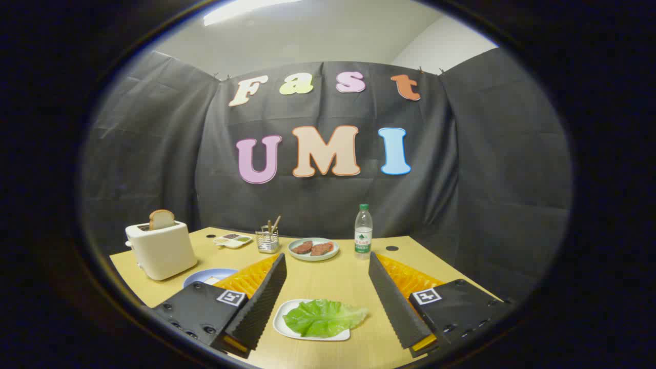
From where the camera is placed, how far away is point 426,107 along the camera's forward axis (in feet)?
2.82

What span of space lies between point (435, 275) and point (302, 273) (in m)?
0.40

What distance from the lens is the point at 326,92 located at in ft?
3.04

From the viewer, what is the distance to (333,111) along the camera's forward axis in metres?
0.92

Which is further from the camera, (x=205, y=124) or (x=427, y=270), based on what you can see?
(x=205, y=124)

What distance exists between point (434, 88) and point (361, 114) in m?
0.65

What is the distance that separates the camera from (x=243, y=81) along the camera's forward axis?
3.090 feet

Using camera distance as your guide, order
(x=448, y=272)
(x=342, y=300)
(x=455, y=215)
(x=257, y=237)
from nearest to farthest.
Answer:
(x=342, y=300)
(x=448, y=272)
(x=257, y=237)
(x=455, y=215)

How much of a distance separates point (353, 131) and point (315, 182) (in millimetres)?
399

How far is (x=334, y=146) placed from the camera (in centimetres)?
91.6

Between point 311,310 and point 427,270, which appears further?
point 427,270

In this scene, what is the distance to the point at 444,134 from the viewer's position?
822mm

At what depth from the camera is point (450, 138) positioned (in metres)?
0.82

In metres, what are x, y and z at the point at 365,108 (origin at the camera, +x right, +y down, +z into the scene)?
(0.203, -0.584, 0.914)

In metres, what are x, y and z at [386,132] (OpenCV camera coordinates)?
(0.319, -0.396, 0.900)

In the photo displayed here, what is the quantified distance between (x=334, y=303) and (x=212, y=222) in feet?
3.36

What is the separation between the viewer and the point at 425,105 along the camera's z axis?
2.830 ft
